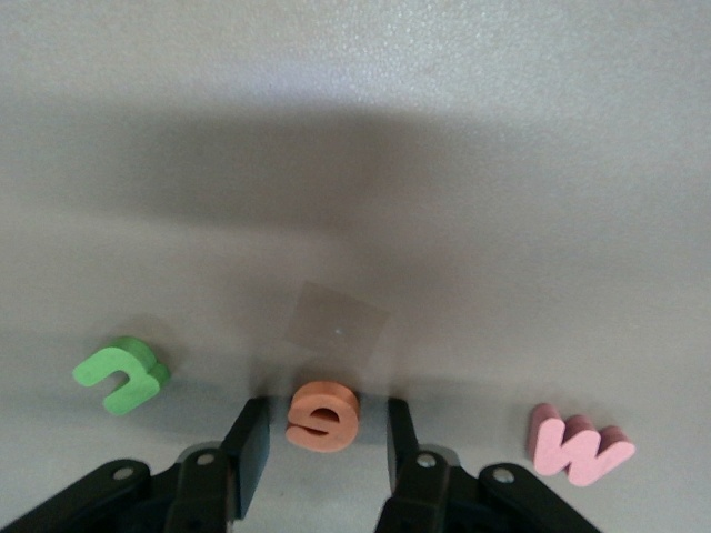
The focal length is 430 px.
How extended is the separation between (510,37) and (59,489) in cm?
23.3

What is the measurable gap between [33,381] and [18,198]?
0.228 ft

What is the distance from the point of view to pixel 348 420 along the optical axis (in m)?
0.149

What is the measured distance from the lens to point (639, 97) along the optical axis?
119 mm

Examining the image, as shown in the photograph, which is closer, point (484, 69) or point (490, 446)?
point (484, 69)

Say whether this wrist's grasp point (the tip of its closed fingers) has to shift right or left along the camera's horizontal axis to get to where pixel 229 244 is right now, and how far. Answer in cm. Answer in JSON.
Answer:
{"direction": "left", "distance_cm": 3.0}

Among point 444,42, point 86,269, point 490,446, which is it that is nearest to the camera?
point 444,42

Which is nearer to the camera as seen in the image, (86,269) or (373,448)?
(86,269)

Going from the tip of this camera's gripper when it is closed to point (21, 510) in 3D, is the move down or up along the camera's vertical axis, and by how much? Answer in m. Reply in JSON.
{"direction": "down", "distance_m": 0.042}

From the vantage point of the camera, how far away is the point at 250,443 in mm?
135

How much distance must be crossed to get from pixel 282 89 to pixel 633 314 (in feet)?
0.433

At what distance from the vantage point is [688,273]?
136 millimetres

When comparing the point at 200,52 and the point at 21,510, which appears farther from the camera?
the point at 21,510

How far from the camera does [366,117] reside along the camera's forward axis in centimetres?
12.3

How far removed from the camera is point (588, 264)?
0.136m

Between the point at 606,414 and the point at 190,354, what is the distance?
15.1 centimetres

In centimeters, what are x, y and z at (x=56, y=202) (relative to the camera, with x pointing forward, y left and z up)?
(13.4, 9.5, 2.1)

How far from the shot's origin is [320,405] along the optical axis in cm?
14.8

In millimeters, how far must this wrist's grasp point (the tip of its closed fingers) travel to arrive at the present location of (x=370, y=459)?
21

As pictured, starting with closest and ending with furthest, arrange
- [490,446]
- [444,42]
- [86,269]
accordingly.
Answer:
1. [444,42]
2. [86,269]
3. [490,446]

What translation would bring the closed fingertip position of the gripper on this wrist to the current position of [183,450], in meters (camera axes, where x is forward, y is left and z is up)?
(0.003, 0.057, -0.011)

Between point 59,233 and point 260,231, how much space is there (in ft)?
0.215

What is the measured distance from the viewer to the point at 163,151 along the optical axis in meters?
0.127

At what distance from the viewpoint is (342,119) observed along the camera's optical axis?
0.123 meters

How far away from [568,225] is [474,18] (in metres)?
0.066

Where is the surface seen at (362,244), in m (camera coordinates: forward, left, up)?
(0.136, -0.001, 0.007)

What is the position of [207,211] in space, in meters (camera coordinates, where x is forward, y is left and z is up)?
(0.133, 0.047, 0.018)
